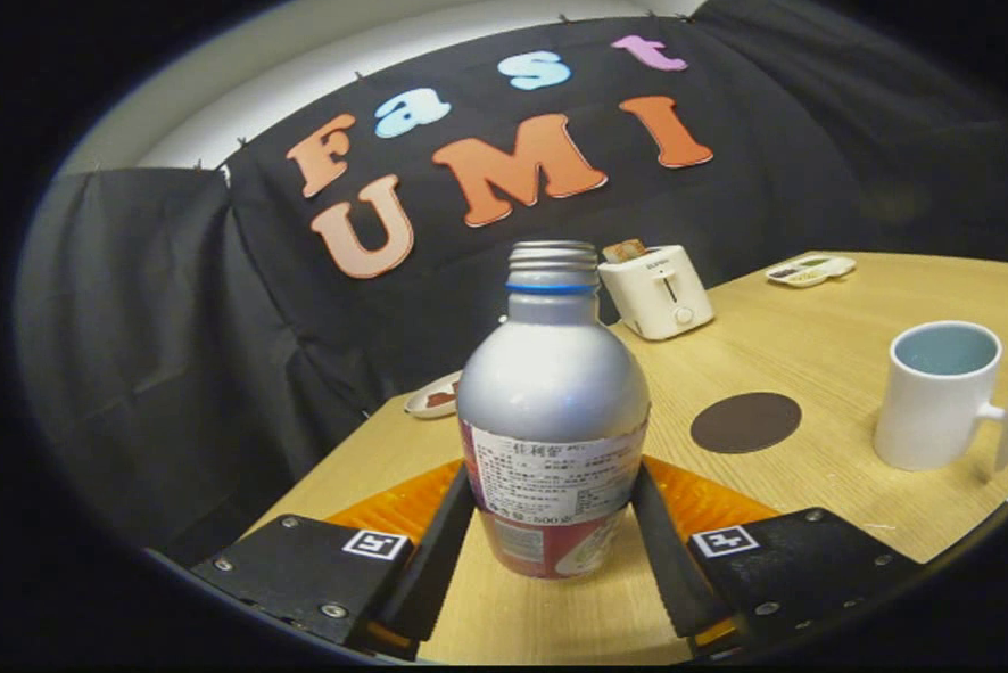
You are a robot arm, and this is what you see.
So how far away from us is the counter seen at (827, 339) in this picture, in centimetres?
31.7cm, roughly.
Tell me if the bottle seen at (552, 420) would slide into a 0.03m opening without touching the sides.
nope
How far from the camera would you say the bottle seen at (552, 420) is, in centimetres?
Maybe 9.6cm.
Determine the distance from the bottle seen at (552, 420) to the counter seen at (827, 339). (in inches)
Estimated: 15.0in.
